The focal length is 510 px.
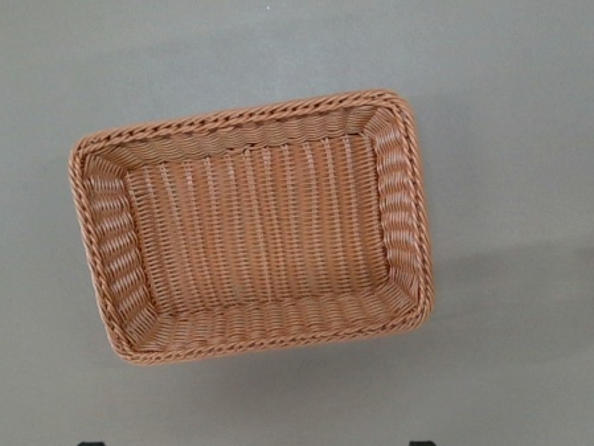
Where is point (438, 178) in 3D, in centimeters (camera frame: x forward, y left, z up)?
(57.1, -15.6, 4.9)

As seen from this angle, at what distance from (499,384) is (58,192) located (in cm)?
55.8

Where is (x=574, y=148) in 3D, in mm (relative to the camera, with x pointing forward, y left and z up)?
(567, -303, 80)

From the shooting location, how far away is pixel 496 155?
56.8 centimetres

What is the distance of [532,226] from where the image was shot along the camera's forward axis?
57.7cm

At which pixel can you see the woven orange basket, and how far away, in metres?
[254,332], 0.547 metres

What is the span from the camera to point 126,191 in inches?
22.50

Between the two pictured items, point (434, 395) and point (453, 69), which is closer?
point (453, 69)

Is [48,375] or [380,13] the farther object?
[48,375]

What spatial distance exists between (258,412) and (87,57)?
446mm

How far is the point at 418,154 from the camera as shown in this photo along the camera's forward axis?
50.8cm

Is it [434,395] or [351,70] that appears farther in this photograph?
[434,395]

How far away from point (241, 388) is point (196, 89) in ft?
1.138

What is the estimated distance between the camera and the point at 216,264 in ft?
1.907

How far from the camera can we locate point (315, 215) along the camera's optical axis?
57.5cm

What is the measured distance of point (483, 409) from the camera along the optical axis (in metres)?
0.602

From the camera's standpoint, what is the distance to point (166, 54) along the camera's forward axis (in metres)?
0.560

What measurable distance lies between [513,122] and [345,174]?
18.9 cm
